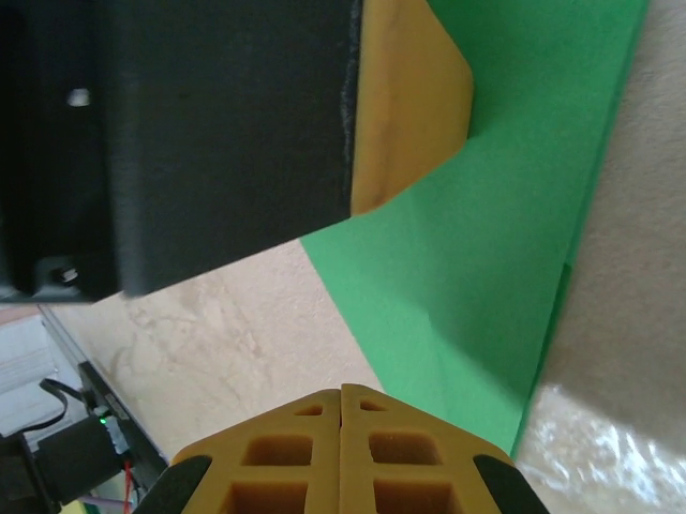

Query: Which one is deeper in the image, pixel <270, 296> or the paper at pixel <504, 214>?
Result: Pixel <270, 296>
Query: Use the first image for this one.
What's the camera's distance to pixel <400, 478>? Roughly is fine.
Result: Approximately 59mm
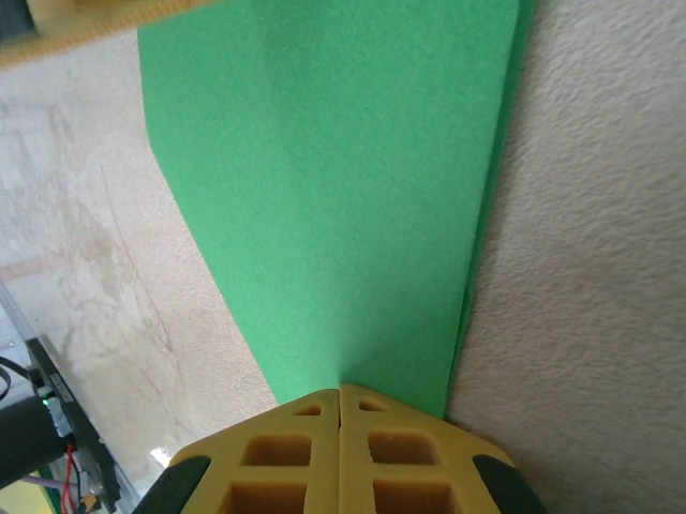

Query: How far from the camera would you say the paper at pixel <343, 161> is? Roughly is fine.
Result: Approximately 74mm
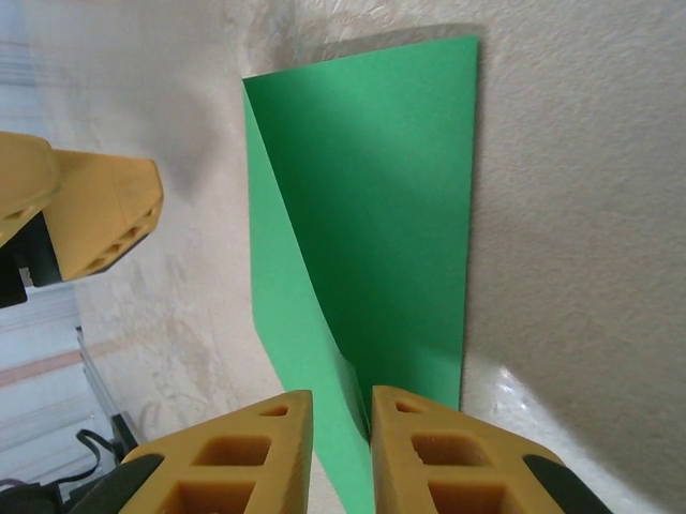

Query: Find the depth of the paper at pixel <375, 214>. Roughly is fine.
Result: Approximately 115mm
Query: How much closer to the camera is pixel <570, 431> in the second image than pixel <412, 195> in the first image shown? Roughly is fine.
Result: 46mm
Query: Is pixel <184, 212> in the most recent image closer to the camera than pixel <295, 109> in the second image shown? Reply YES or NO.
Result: NO
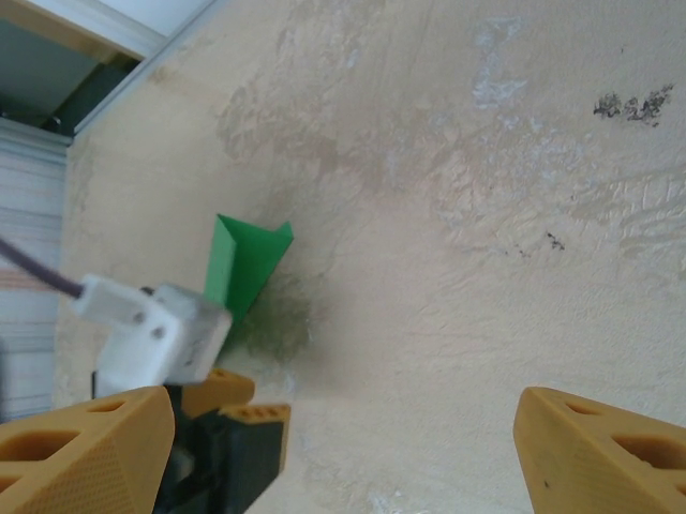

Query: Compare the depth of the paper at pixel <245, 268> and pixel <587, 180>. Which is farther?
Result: The paper at pixel <245, 268>
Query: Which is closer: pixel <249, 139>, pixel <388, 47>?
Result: Pixel <388, 47>
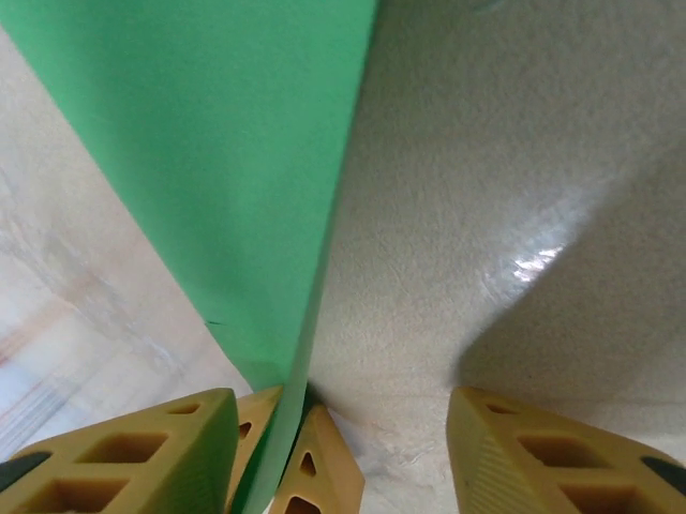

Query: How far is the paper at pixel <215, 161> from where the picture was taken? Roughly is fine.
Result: Approximately 81mm
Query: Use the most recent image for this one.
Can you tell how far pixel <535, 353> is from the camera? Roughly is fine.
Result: Approximately 77mm
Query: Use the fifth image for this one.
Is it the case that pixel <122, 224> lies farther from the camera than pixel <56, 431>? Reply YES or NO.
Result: NO
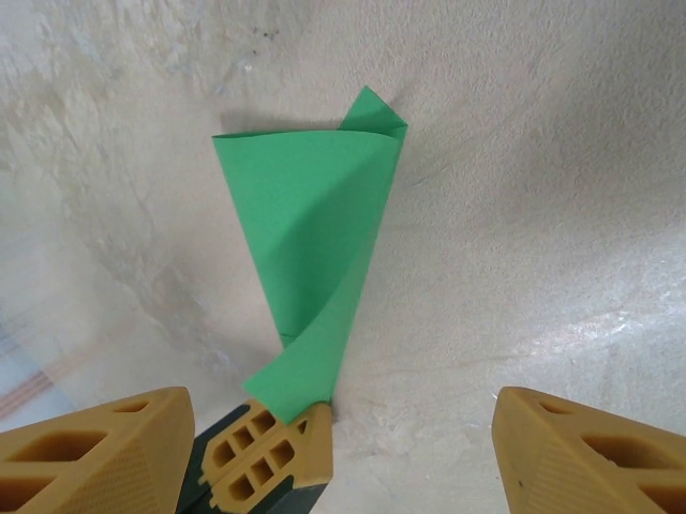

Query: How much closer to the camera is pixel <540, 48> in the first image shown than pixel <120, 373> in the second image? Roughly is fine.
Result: 156mm
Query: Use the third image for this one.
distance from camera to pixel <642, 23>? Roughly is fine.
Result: Approximately 66mm
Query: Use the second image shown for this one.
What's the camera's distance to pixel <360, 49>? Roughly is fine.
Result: Approximately 65mm
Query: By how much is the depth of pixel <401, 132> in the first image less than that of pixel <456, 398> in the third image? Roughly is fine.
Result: 44mm
